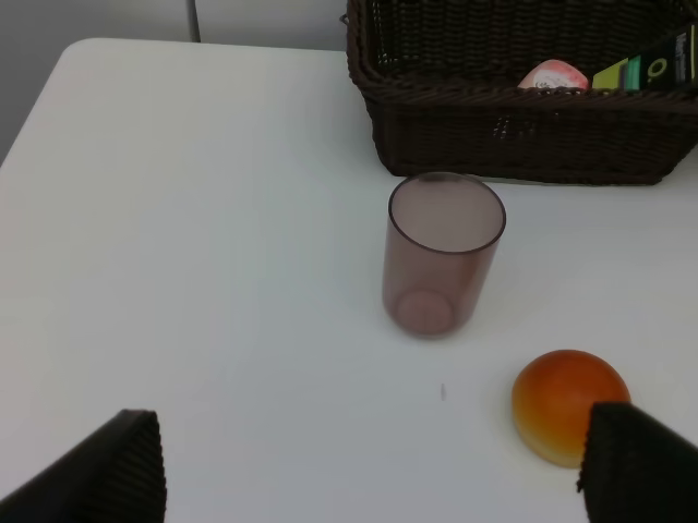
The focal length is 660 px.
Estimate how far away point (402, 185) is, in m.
0.409
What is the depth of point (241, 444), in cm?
40.3
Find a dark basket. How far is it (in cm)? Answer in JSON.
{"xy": [437, 65], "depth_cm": 64.5}
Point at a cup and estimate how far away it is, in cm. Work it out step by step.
Location: (447, 218)
Opposite edges: (437, 335), (450, 173)
Size in the image = sqrt((450 - 437)^2 + (335 - 173)^2) = 163 px
Physical size: about 10.9 cm
Distance from the camera = focal length * physical size / size in the image = 660 * 10.9 / 163 = 44.1 cm
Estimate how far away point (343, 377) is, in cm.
43.6
